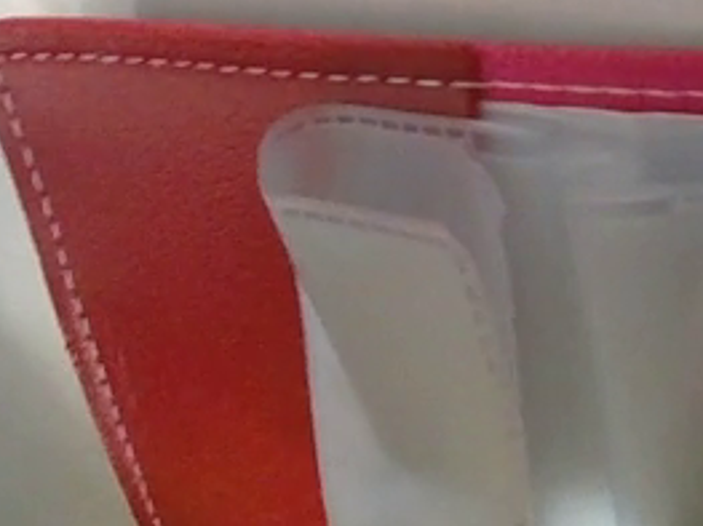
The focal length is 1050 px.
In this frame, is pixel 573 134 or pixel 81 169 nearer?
pixel 573 134

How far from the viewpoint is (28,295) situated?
0.487 ft

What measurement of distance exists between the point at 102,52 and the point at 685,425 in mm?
63

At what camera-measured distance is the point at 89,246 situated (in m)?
0.12

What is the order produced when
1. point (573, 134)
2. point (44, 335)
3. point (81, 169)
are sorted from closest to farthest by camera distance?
point (573, 134) < point (81, 169) < point (44, 335)

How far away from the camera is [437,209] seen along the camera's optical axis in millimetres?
87

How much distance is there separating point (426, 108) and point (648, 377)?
0.092ft

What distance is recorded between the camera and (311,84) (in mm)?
90

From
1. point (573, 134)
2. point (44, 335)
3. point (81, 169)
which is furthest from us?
point (44, 335)

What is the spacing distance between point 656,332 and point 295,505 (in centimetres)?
5.6

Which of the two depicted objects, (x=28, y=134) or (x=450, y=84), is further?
(x=28, y=134)

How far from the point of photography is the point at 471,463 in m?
0.10

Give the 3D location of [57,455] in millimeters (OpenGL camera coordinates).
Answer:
(-42, -28, -163)

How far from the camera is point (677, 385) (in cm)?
8.1

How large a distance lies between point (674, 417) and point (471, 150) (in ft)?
0.09

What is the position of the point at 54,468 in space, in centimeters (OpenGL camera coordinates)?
(-4.3, -3.0, -16.5)

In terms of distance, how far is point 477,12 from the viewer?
84mm

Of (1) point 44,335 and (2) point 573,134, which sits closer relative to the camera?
(2) point 573,134

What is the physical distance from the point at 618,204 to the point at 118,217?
56 mm

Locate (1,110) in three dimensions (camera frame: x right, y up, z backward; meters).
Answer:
(-0.035, 0.016, -0.115)

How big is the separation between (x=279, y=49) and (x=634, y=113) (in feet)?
0.10

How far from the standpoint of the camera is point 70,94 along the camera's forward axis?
0.11 meters

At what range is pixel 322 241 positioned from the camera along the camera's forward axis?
0.314 ft
